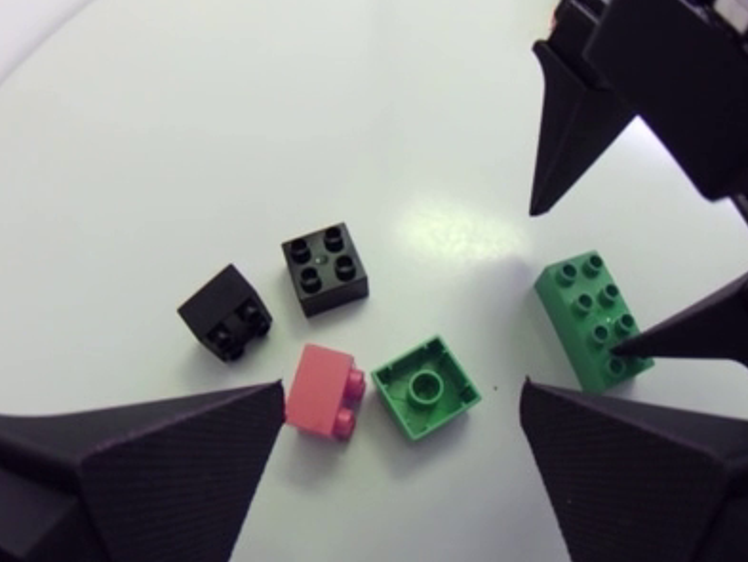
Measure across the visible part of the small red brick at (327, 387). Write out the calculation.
Actual span ~ 3.2 cm
Edge pixels: (312, 435), (339, 351)
Span in pixels = sqrt((339 - 312)**2 + (435 - 351)**2) = 88 px
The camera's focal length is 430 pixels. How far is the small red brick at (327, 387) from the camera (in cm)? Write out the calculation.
Depth = focal length * actual span / span in pixels = 430 * 3.2 / 88 = 15.6 cm
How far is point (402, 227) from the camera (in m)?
0.219
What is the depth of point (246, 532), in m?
0.151
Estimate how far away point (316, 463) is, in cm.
16.6
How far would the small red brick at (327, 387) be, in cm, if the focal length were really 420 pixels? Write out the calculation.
Depth = focal length * actual span / span in pixels = 420 * 3.2 / 88 = 15.3 cm
